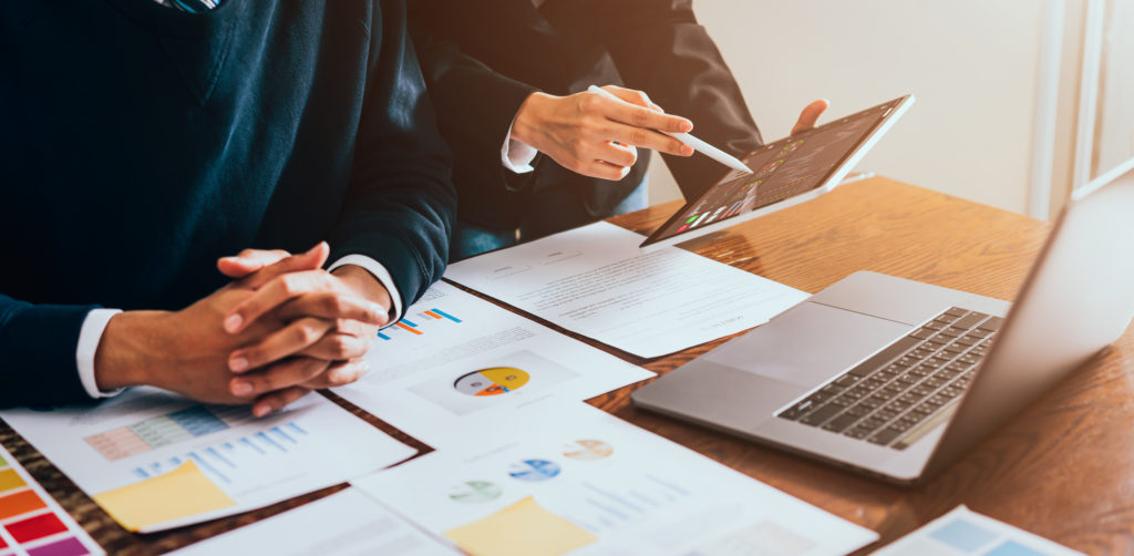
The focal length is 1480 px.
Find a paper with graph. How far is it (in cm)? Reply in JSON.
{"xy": [475, 369], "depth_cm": 100.4}
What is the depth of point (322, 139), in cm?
118.2
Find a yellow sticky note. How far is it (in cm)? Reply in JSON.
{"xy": [163, 498], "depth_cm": 85.6}
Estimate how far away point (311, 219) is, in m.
1.204
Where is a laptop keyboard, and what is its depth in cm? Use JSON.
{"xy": [901, 382], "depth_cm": 92.9}
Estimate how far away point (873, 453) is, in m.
0.862
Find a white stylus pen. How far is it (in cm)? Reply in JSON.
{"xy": [691, 141], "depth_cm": 117.6}
